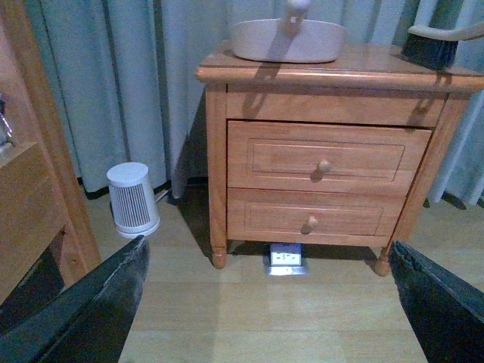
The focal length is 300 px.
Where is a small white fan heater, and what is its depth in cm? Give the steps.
Location: (134, 212)
Opposite edges: (112, 205), (154, 194)
Size in the image = √((154 - 112)² + (205 - 194)²) = 43 px
True size ≈ 12.0 cm
Distance = focal length · true size / size in the image = 300 · 12.0 / 43 = 83.7 cm
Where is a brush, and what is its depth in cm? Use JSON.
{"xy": [431, 47], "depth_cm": 57.5}
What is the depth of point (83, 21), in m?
0.747
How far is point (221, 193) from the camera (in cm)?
64.6
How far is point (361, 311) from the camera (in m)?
0.688
